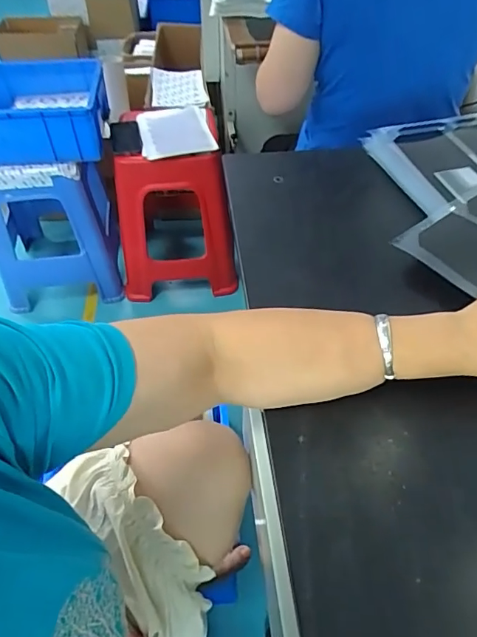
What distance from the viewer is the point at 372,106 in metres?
0.883

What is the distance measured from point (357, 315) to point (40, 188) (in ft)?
3.472

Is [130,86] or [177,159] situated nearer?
[177,159]

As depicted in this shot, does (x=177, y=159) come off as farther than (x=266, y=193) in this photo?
Yes

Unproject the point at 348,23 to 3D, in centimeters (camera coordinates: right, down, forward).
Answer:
(17.5, -47.1, 76.5)

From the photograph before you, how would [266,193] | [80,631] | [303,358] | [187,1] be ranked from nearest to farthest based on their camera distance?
[80,631] → [303,358] → [266,193] → [187,1]

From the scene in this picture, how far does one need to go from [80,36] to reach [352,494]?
2.535 meters

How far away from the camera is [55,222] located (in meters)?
1.625

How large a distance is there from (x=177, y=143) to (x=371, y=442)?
1043mm

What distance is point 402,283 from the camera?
53.4cm

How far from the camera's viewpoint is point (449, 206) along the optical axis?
547 mm

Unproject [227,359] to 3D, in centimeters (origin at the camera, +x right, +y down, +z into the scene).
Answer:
(-0.9, 3.3, 39.0)

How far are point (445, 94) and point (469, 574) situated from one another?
2.665 feet

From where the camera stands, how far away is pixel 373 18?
0.767m

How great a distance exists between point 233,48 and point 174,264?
57.5 centimetres

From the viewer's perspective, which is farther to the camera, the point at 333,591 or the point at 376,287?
the point at 376,287

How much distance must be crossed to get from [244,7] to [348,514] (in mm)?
1126

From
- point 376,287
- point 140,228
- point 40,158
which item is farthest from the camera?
point 140,228

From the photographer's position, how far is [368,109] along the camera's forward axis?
89.2 centimetres

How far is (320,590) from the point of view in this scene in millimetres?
325

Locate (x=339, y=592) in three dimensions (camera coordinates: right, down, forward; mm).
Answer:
(68, 186, 325)

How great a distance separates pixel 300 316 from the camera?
0.406 meters

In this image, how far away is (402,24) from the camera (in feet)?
2.538
